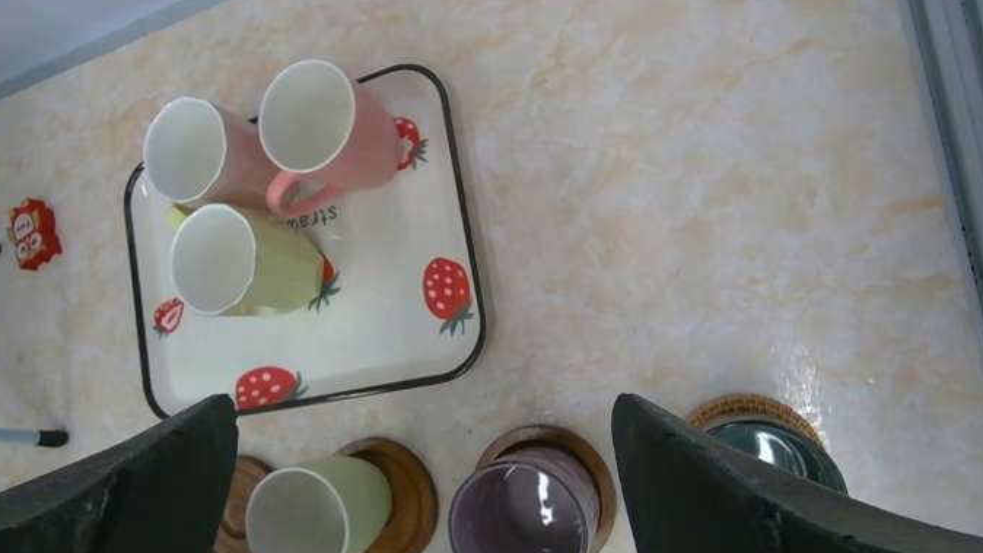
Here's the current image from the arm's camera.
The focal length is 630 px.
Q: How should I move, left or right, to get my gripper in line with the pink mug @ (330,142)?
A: Left
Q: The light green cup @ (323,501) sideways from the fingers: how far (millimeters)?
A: 84 mm left
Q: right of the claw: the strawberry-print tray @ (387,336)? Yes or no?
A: No
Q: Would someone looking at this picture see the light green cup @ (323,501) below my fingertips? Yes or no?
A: Yes
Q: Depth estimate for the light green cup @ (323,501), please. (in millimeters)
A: 470 mm
